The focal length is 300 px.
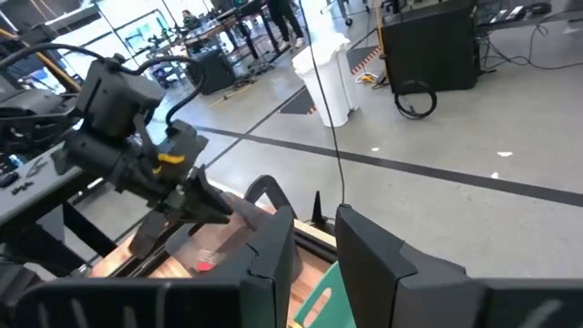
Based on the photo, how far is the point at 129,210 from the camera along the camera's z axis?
8.993ft

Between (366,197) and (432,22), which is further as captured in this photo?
(432,22)

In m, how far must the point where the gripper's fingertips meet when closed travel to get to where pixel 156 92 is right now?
0.294

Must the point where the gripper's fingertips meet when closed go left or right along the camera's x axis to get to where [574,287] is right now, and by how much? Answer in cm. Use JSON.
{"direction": "right", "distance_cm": 2.4}

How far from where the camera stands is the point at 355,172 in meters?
1.878

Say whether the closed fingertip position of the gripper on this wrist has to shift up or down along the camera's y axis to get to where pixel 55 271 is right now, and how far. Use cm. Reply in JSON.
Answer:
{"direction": "down", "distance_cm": 28.4}

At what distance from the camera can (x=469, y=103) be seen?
6.408 ft

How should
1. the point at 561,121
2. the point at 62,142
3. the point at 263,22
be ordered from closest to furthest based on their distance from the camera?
the point at 62,142, the point at 561,121, the point at 263,22

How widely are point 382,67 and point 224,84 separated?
2.583 meters

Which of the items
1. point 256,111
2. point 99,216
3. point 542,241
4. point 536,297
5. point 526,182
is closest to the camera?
point 536,297

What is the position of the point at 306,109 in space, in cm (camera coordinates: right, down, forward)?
(17.0, -54.4, 289.9)

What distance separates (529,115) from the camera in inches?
65.40

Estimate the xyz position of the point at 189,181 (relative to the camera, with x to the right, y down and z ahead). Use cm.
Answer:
(-12.7, 2.1, 37.4)

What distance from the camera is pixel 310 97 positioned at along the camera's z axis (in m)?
3.107

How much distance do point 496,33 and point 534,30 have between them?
264 millimetres

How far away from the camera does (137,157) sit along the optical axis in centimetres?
34.1

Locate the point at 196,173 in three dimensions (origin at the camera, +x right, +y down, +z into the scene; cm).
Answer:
(-12.2, 1.1, 38.8)

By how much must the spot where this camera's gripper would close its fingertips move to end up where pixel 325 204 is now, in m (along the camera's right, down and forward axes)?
(0.207, 0.216, 1.657)

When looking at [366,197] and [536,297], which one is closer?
[536,297]

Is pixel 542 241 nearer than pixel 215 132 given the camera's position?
Yes

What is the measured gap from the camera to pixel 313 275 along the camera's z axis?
0.419 metres

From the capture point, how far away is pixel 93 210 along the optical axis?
10.112ft

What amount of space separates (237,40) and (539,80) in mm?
4293

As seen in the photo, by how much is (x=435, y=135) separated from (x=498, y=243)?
0.835 m

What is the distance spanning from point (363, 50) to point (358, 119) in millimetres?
1543

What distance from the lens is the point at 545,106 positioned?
1663 mm

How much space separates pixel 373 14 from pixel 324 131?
301.3cm
